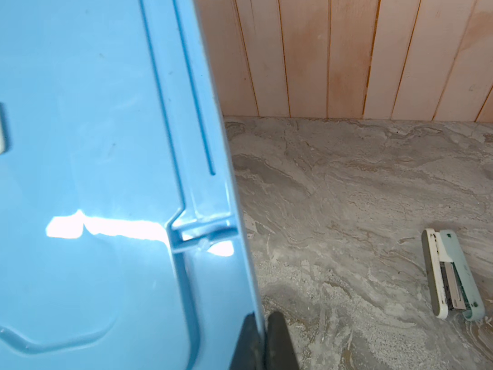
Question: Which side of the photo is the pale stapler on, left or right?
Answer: right

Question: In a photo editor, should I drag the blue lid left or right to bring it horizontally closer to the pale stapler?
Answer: right

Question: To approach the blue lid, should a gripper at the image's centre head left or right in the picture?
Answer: left

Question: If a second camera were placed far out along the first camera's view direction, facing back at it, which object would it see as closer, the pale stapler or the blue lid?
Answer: the pale stapler

